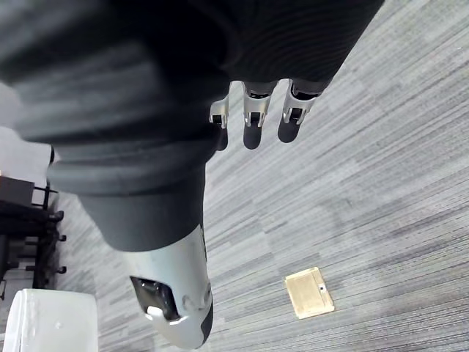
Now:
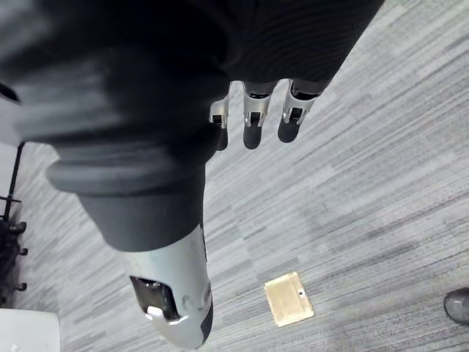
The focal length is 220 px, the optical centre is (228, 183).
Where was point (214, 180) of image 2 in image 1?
[236, 174]
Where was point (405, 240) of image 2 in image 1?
[432, 240]
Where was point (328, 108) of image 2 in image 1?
[354, 100]
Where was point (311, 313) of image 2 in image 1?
[332, 308]
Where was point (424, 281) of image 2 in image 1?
[451, 282]
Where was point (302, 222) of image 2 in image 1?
[324, 218]
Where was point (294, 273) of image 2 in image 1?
[315, 269]
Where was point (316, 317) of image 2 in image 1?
[337, 311]
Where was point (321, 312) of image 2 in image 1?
[342, 308]
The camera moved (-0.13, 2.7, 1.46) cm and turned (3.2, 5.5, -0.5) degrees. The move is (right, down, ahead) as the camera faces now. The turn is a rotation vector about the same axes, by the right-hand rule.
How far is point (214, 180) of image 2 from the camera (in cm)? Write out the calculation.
Match in image 1: (236, 174)
Lens distortion: small
Corrected for the turn = (236, 174) rotated by (-3.2, -5.5, 0.5) degrees = (215, 186)
Disparity in y = 186 - 180 = 6 px, too small to triangulate
Estimated depth ≈ 90.7 cm
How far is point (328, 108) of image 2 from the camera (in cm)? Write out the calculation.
Match in image 1: (354, 100)
Lens distortion: small
Corrected for the turn = (354, 100) rotated by (-3.2, -5.5, 0.5) degrees = (326, 118)
Disparity in y = 118 - 108 = 10 px
Pixels from centre = 118 - 183 = -65 px
Depth = (focal length · move down - pixels from centre · move ahead) / disparity = (220 · 2.7 - (-65) · 1.46) / 10 = (594 - (-94.9)) / 10 = 688.9 / 10 = 68.9 cm
